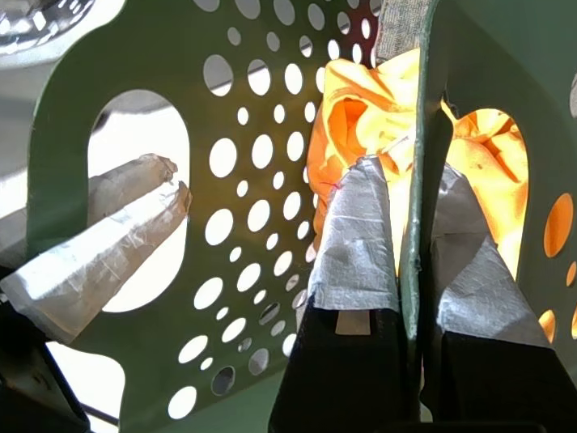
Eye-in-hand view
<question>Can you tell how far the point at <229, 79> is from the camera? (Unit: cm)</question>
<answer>22.0 cm</answer>
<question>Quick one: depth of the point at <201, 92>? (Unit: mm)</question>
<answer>213 mm</answer>
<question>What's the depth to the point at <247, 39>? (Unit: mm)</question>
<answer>223 mm</answer>
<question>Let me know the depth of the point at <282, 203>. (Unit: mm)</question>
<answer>258 mm</answer>
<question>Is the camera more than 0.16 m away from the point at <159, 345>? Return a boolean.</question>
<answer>true</answer>
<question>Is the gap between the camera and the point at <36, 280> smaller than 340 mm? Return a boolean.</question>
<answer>true</answer>
